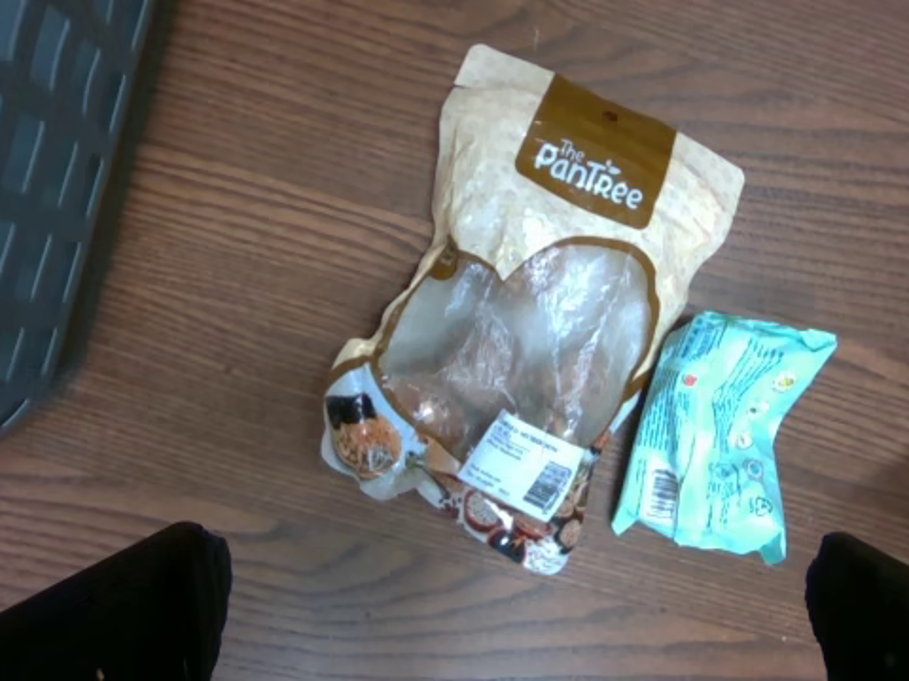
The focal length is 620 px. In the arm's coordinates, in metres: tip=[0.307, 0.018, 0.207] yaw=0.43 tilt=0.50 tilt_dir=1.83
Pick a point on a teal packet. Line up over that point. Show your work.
Teal packet: pixel (741, 366)
Going straight down, the gripper lands at: (472, 431)
Error right in the picture ≈ 0.123 m
Error up in the picture ≈ 0.031 m
Picture right, in the arm's axes = (cos(yaw), sin(yaw)) = (cos(0.43), sin(0.43)) = (0.909, 0.417)
Picture up, in the arm's axes = (-sin(yaw), cos(yaw)) = (-0.417, 0.909)
Move = error right × picture right + error up × picture up = 0.123 × (0.909, 0.417) + 0.031 × (-0.417, 0.909) = (0.099, 0.079) m
New position = tip + move = (0.307, 0.018) + (0.099, 0.079) = (0.406, 0.097) m
Length of the move = √(0.099² + 0.079²) = 0.127 m
Lined up before the move (within 0.02 m)? 0.127 ≥ 0.02, so no
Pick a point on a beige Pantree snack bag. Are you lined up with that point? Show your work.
Beige Pantree snack bag: pixel (480, 398)
Going straight down, the gripper lands at: (472, 431)
Error right in the picture ≈ 0.003 m
Error up in the picture ≈ 0.015 m
Picture right, in the arm's axes = (cos(yaw), sin(yaw)) = (cos(0.43), sin(0.43)) = (0.909, 0.417)
Picture up, in the arm's axes = (-sin(yaw), cos(yaw)) = (-0.417, 0.909)
Move = error right × picture right + error up × picture up = 0.003 × (0.909, 0.417) + 0.015 × (-0.417, 0.909) = (-0.004, 0.015) m
New position = tip + move = (0.307, 0.018) + (-0.004, 0.015) = (0.303, 0.033) m
Length of the move = √((-0.004)² + 0.015²) = 0.016 m
Lined up (within 0.02 m)? 0.016 < 0.02, so yes
